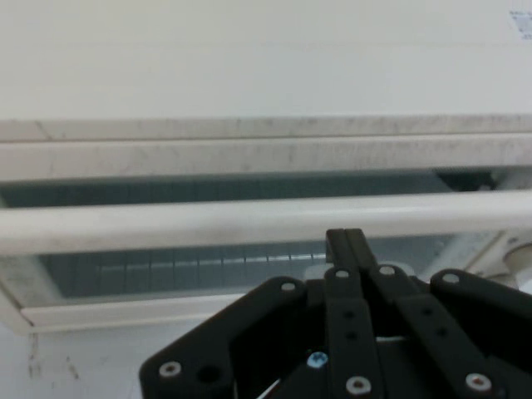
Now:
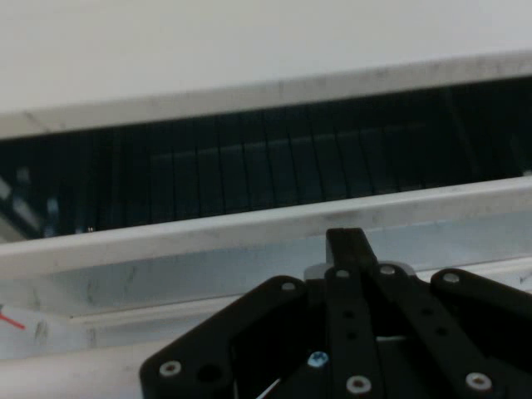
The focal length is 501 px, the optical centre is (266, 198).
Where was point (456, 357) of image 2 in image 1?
on the gripper
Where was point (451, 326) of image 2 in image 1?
on the gripper
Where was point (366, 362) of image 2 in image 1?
on the gripper
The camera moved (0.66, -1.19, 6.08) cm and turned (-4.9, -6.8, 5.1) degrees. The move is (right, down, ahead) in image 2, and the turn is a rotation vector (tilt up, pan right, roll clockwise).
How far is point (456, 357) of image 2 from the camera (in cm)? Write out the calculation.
In image 1: it moves with the camera, so can't triangulate
Depth ≈ 10.1 cm
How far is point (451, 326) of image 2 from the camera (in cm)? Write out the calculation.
In image 1: it moves with the camera, so can't triangulate
Depth ≈ 11.2 cm
